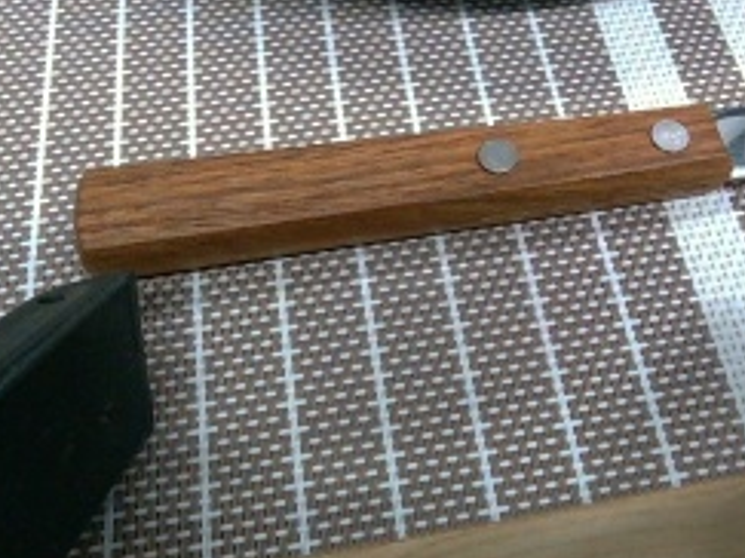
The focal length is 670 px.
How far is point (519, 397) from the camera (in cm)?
9.7
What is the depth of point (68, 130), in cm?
11.5
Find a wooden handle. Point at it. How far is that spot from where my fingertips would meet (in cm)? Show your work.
Where the fingertips would meet: at (467, 320), depth ≈ 11.4 cm
Wooden handle: at (406, 188), depth ≈ 9.8 cm
Ahead = object depth − fingertip depth = 9.8 − 11.4 = -1.6 cm
Right of the fingertips ≈ -1.0 cm
Down from the fingertips ≈ -2.0 cm
Straight-line distance = √(ahead² + right² + down²) = √((-1.6)² + (-1.0)² + (-2.0)²) = 2.7 cm
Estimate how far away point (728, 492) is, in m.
0.092
